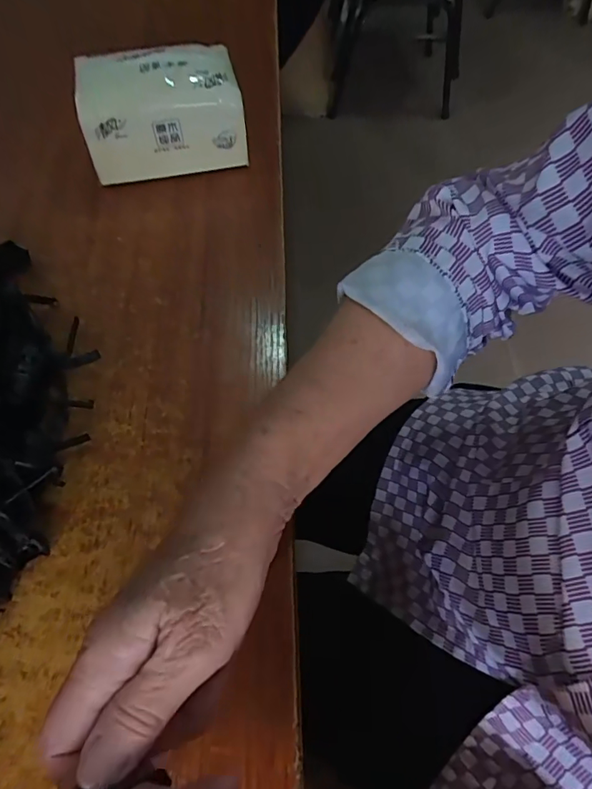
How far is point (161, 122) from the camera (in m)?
0.399
